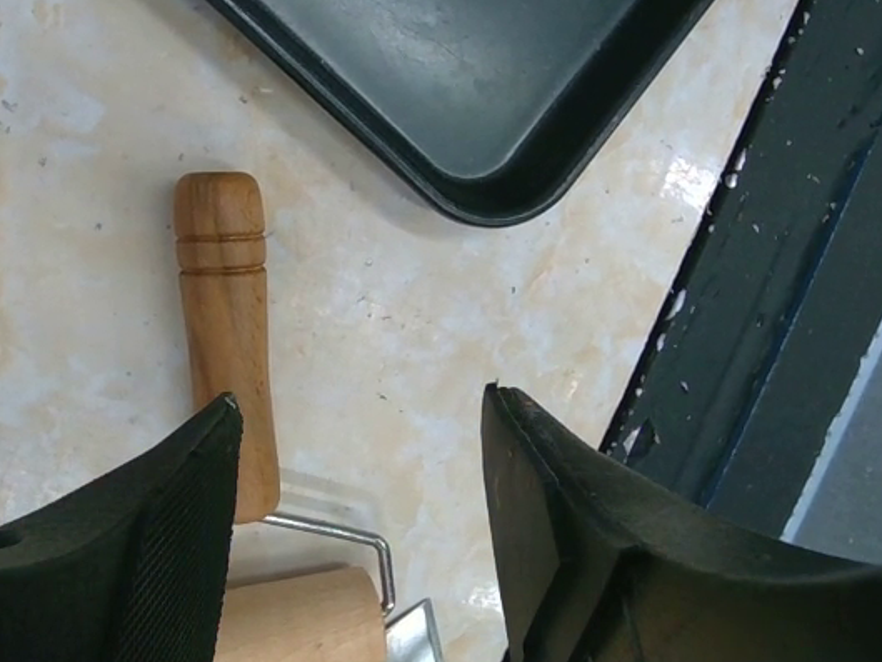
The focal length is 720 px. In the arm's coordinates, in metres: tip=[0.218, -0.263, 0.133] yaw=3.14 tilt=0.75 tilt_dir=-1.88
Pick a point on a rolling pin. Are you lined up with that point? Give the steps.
Rolling pin: at (304, 622)
Going straight down, the gripper lands at: (280, 315)
Error right in the image ≈ 0.002 m
Error up in the image ≈ -0.107 m
Image right, in the arm's axes = (cos(yaw), sin(yaw)) = (cos(3.14), sin(3.14)) = (-1.000, 0.002)
Image up, in the arm's axes = (-sin(yaw), cos(yaw)) = (-0.002, -1.000)
Move = error right × image right + error up × image up = 0.002 × (-1.000, 0.002) + (-0.107) × (-0.002, -1.000) = (-0.002, 0.107) m
Goal = tip + move = (0.218, -0.263) + (-0.002, 0.107) = (0.216, -0.156) m
Distance to move = √((-0.002)² + 0.107²) = 0.107 m
Lined up (within 0.02 m)? 0.107 ≥ 0.02, so no
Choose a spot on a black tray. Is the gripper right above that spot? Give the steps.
Black tray: at (476, 34)
Going straight down, the gripper lands at: (280, 315)
Error right in the image ≈ 0.074 m
Error up in the image ≈ 0.103 m
Image right, in the arm's axes = (cos(yaw), sin(yaw)) = (cos(3.14), sin(3.14)) = (-1.000, 0.002)
Image up, in the arm's axes = (-sin(yaw), cos(yaw)) = (-0.002, -1.000)
Move = error right × image right + error up × image up = 0.074 × (-1.000, 0.002) + 0.103 × (-0.002, -1.000) = (-0.074, -0.103) m
Goal = tip + move = (0.218, -0.263) + (-0.074, -0.103) = (0.144, -0.366) m
Distance to move = √((-0.074)² + (-0.103)²) = 0.127 m
Lined up (within 0.02 m)? 0.127 ≥ 0.02, so no
